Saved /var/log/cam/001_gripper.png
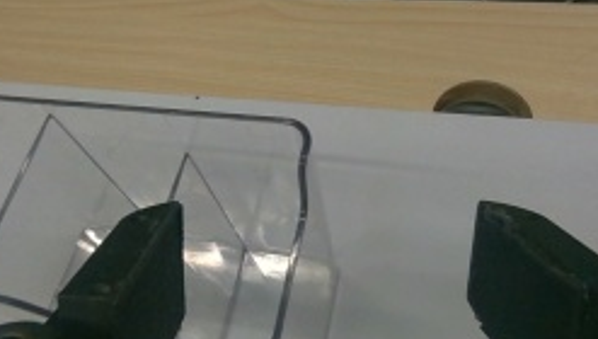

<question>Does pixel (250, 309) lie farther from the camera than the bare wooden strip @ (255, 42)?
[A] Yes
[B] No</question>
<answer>[B]</answer>
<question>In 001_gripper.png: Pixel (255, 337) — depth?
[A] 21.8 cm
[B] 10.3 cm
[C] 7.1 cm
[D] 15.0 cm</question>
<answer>[A]</answer>
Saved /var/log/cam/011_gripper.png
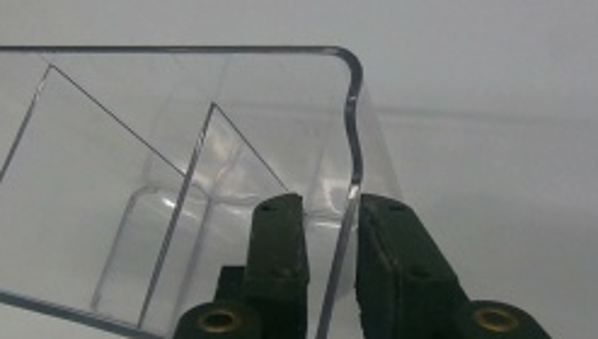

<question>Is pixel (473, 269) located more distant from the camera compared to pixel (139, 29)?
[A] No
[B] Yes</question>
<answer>[A]</answer>
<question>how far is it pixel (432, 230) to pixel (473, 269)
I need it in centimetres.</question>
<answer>1.9 cm.</answer>
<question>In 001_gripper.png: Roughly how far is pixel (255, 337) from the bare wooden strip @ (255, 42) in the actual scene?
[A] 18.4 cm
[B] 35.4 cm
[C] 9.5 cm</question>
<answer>[A]</answer>
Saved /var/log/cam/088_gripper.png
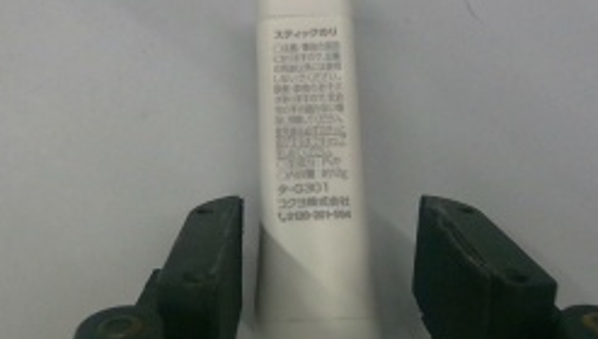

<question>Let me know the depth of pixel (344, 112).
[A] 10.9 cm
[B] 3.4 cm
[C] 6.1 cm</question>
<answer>[A]</answer>
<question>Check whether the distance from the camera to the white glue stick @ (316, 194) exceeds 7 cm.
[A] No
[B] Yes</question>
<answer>[B]</answer>
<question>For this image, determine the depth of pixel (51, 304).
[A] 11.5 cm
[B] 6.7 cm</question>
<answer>[A]</answer>
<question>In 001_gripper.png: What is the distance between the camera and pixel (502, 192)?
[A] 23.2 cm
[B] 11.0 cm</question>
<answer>[A]</answer>
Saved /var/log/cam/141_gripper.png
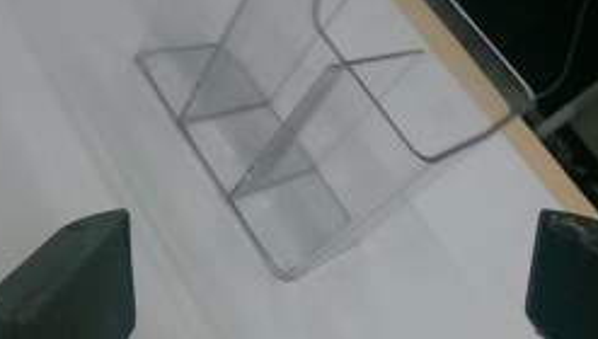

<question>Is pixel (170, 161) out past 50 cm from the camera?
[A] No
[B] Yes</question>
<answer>[A]</answer>
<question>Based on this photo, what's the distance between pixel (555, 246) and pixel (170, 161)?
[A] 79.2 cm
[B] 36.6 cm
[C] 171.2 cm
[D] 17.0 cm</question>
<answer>[D]</answer>
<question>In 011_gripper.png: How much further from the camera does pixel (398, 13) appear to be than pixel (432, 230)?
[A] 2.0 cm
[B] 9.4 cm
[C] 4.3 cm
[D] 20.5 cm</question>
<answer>[C]</answer>
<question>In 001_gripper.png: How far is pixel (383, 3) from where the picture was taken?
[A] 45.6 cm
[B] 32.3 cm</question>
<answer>[B]</answer>
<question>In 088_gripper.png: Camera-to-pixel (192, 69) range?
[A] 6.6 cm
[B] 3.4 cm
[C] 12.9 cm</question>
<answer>[C]</answer>
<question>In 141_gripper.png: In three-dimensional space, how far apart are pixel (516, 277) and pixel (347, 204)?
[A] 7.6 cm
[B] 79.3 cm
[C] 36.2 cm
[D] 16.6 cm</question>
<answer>[D]</answer>
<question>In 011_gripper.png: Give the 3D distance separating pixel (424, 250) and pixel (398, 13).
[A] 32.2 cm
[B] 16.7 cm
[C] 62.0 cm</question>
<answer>[B]</answer>
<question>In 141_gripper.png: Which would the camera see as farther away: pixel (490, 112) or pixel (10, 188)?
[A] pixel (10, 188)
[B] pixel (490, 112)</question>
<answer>[B]</answer>
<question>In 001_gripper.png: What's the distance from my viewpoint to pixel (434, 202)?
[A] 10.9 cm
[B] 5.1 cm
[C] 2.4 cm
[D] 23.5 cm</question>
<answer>[D]</answer>
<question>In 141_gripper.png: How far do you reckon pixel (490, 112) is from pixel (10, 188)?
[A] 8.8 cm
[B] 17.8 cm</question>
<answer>[B]</answer>
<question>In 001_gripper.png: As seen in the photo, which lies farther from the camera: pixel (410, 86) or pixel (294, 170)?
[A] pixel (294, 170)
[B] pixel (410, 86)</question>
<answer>[B]</answer>
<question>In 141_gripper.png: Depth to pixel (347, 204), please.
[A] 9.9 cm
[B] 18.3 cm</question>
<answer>[B]</answer>
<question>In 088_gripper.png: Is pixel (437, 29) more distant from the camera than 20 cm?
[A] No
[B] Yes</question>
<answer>[A]</answer>
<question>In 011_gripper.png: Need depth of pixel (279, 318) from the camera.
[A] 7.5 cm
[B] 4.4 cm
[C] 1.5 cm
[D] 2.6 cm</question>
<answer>[A]</answer>
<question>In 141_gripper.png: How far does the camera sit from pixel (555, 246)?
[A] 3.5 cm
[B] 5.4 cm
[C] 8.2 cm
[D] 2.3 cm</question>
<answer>[C]</answer>
